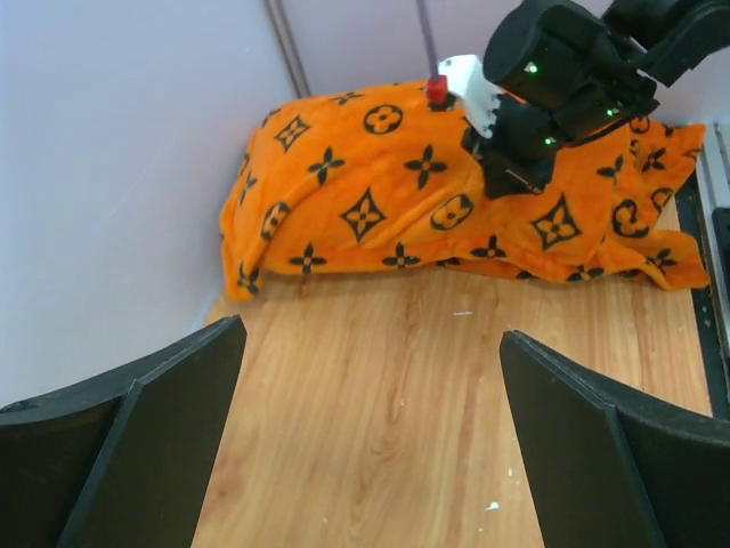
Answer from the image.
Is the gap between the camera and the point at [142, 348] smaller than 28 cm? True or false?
false
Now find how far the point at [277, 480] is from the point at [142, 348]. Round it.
Estimated: 26 cm.
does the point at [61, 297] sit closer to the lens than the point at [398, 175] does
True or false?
true
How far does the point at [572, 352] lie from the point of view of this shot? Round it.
It's 58 cm away.
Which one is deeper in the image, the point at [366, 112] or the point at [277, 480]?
The point at [366, 112].
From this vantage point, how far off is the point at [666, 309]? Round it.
Around 59 cm.
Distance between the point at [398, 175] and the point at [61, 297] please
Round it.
Best guess: 44 cm.
